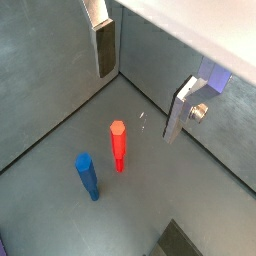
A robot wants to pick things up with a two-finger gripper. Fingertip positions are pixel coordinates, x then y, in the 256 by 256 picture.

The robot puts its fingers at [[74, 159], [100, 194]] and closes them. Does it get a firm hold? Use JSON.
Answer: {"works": true}

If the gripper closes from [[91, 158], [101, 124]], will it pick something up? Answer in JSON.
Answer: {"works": false, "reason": "misses"}

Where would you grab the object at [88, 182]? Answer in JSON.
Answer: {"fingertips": [[73, 183], [101, 166]]}

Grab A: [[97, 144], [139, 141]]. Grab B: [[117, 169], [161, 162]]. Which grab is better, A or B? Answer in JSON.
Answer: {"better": "A", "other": "misses"}

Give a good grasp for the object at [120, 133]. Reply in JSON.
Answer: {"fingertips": [[104, 144], [131, 141]]}

